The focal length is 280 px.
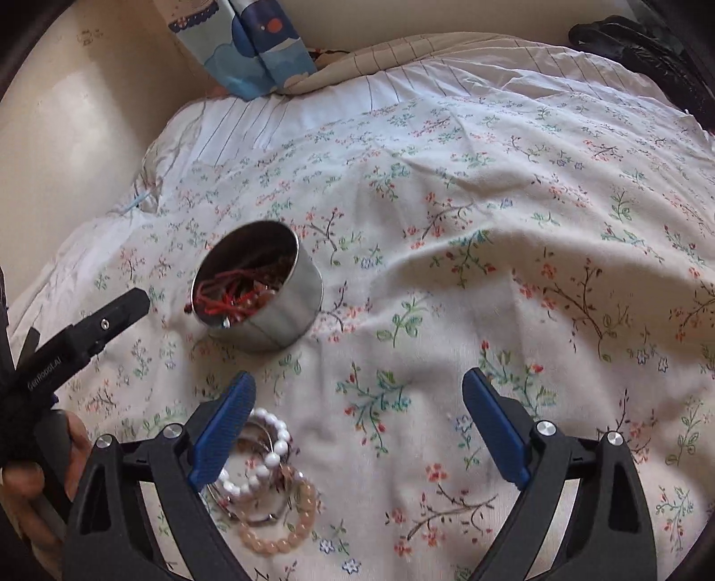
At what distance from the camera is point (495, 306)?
14.2 cm

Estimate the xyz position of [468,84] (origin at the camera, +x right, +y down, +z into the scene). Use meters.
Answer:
(0.209, -0.412, 0.375)

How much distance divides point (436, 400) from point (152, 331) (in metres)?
0.324

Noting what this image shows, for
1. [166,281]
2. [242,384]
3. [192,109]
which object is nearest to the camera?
[242,384]

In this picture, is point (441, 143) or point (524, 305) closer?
point (524, 305)

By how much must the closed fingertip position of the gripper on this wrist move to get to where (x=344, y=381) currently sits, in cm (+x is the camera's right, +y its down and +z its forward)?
(-1.0, 1.3, 3.2)

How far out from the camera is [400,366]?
15.1cm

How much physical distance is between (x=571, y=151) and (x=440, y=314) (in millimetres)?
218

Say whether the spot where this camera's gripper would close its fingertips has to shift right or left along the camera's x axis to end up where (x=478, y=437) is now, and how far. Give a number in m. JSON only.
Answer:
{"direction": "right", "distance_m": 0.059}

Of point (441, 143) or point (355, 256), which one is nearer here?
point (355, 256)

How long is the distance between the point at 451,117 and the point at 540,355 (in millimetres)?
313

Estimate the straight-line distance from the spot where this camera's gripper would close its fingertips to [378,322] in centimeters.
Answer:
5.0

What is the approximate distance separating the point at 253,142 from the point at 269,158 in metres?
0.168

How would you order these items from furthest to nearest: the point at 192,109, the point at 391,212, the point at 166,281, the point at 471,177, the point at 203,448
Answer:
the point at 192,109 → the point at 166,281 → the point at 391,212 → the point at 471,177 → the point at 203,448

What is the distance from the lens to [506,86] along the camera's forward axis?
335mm

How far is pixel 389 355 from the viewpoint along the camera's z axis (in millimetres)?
157

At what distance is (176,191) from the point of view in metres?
0.462

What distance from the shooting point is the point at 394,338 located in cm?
16.1

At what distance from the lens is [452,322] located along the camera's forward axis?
0.154 m

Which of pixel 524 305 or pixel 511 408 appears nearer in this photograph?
pixel 511 408

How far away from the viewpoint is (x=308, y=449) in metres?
0.141

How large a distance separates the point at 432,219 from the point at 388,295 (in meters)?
0.069

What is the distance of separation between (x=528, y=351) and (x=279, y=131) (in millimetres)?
633

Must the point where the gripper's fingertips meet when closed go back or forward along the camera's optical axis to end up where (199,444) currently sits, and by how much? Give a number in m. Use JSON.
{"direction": "back", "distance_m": 0.064}

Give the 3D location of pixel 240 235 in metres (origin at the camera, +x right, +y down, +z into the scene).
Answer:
(-0.100, -0.055, 0.212)

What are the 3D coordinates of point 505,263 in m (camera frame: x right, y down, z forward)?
(0.086, -0.022, 0.145)

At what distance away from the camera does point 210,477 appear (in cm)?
6.3
